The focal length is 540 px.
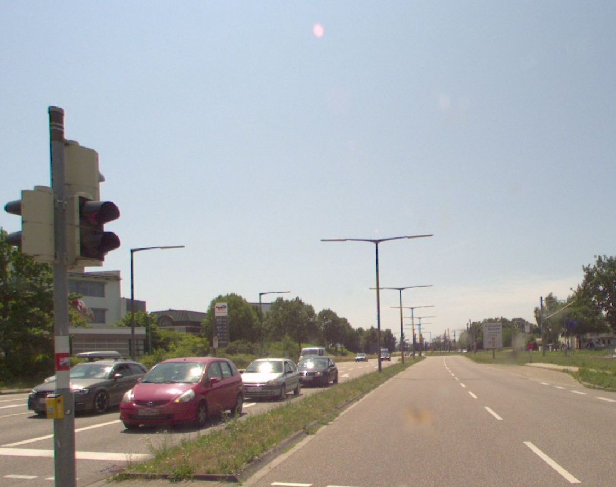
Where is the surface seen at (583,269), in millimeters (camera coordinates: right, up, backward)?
(37253, -2908, -68029)

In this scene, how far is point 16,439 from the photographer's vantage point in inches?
435

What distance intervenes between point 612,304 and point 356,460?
69736 millimetres

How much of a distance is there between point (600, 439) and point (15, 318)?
1327 inches

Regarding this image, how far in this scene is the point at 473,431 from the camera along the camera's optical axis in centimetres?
941

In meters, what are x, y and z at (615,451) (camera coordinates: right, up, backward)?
(4.51, -2.96, -6.89)

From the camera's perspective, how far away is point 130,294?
127 feet

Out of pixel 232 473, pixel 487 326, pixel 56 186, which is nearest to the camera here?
pixel 56 186

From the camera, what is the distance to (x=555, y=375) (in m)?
28.4

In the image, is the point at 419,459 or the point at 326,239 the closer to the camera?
the point at 419,459

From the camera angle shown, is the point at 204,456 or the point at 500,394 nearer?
the point at 204,456

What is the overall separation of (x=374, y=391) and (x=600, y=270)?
57763 millimetres

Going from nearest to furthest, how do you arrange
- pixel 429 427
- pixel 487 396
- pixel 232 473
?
pixel 232 473 < pixel 429 427 < pixel 487 396

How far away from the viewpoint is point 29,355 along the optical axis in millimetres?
5183

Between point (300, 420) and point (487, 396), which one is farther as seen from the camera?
point (487, 396)

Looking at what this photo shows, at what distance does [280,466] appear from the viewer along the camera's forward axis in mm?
7072

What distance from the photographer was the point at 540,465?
636 cm

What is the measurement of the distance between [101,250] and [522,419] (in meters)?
9.29

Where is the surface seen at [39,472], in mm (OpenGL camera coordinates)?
(-3547, -3075, -7608)

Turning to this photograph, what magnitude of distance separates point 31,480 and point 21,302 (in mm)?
31225

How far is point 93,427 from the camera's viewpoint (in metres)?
12.4

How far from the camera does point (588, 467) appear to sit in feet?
19.8

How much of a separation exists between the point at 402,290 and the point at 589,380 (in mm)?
39381
